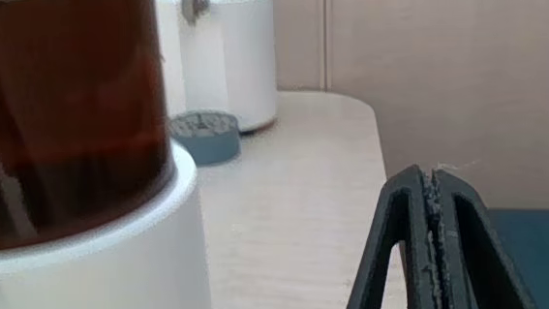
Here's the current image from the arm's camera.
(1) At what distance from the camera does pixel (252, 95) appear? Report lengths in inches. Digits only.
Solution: 44.5
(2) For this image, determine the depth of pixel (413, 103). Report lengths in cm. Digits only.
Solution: 133.9
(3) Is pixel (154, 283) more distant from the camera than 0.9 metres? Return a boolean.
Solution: False
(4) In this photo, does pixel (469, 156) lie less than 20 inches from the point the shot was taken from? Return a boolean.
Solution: False
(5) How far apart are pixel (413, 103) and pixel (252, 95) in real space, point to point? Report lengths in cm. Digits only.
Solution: 39.9
